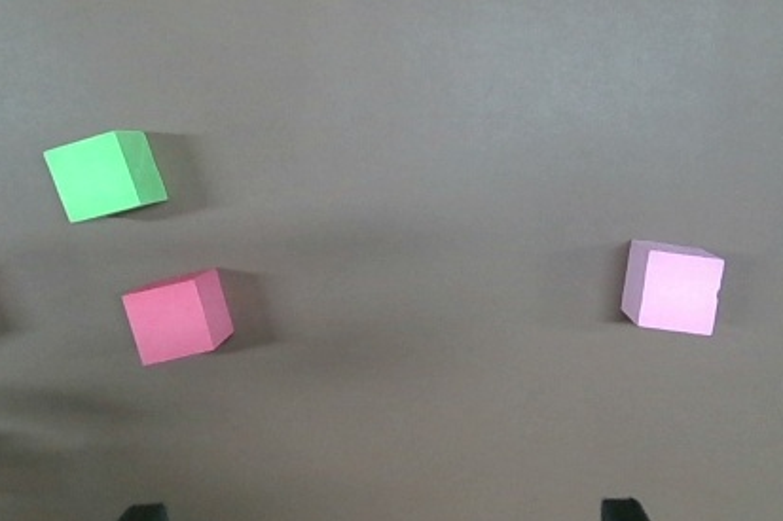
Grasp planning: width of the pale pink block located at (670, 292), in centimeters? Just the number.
7.0

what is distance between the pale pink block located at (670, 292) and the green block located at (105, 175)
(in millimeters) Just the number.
444

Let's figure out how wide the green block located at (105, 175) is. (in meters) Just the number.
0.073

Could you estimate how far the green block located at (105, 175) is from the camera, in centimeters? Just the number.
56.1

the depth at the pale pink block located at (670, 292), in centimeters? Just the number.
56.7

